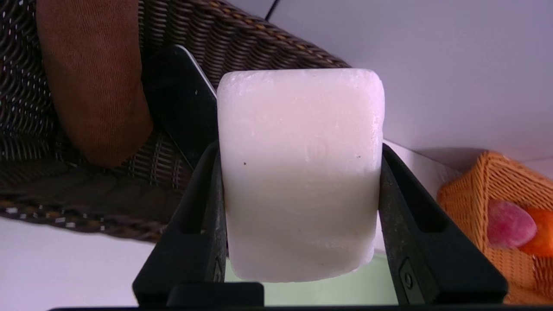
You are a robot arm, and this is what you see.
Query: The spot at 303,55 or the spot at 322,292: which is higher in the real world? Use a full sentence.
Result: The one that's higher is the spot at 303,55.
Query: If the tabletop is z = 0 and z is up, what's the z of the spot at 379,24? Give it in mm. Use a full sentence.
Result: Measured up from the tabletop, the spot at 379,24 is at 157 millimeters.
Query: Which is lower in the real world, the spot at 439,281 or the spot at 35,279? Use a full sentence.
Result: Of the spot at 439,281 and the spot at 35,279, the spot at 35,279 is lower.
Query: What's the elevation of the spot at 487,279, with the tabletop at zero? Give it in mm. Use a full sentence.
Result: Measured up from the tabletop, the spot at 487,279 is at 268 millimeters.
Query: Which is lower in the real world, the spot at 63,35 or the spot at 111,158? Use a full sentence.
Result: Of the spot at 63,35 and the spot at 111,158, the spot at 111,158 is lower.
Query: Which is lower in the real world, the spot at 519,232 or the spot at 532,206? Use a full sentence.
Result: The one that's lower is the spot at 532,206.
